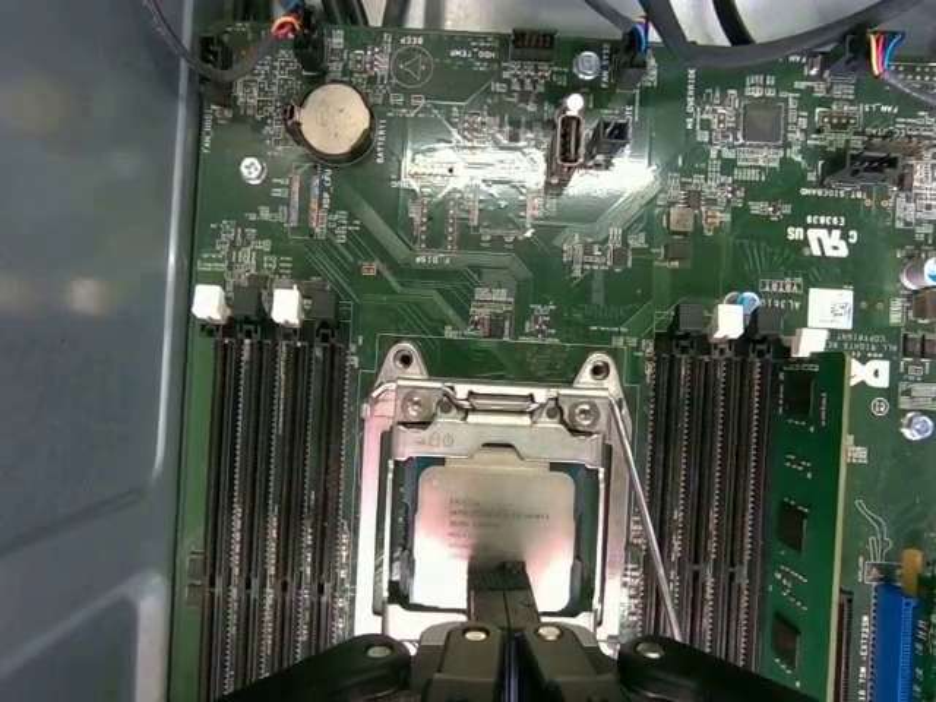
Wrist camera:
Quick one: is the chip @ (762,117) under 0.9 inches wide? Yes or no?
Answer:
Yes.
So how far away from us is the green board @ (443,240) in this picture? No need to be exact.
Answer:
Approximately 7 inches.
